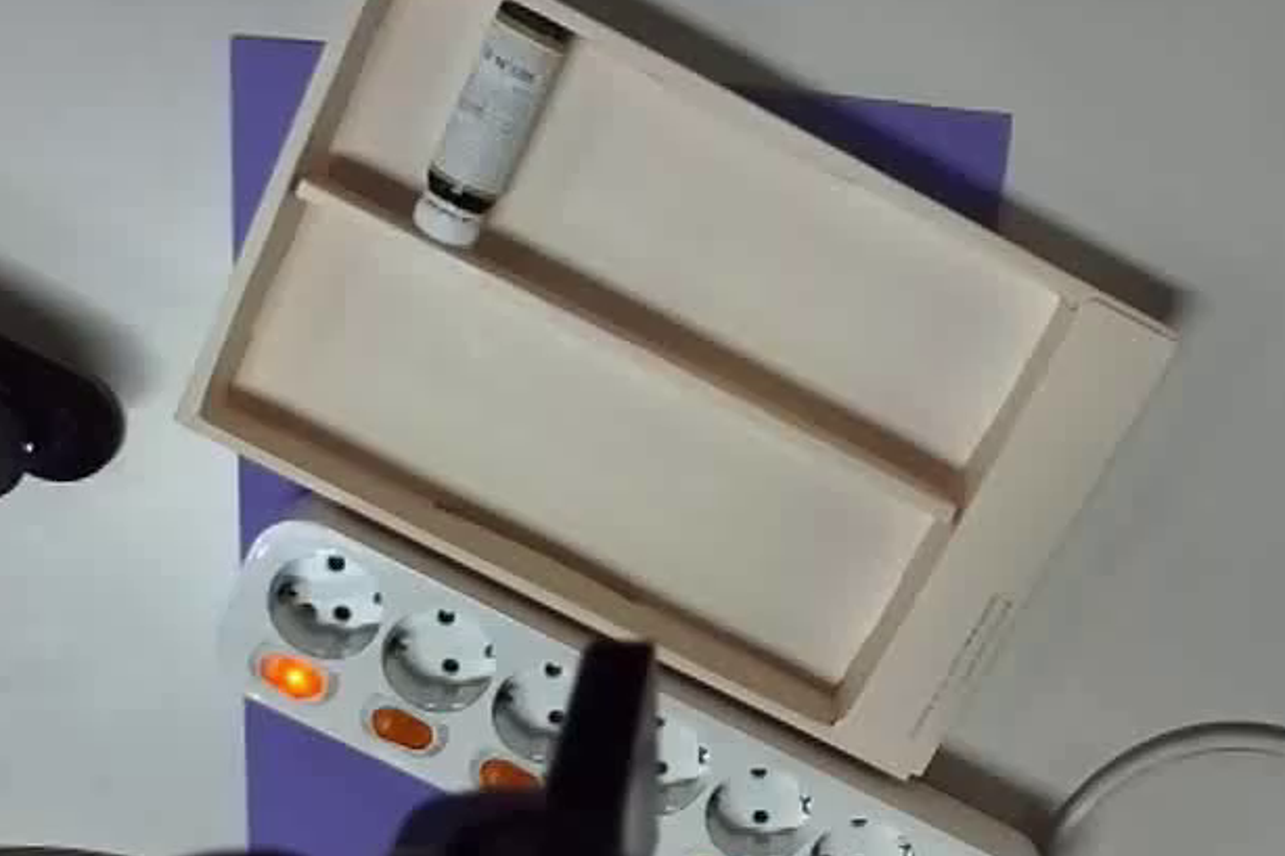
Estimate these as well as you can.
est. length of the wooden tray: 28.4 cm
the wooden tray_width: 18.3 cm
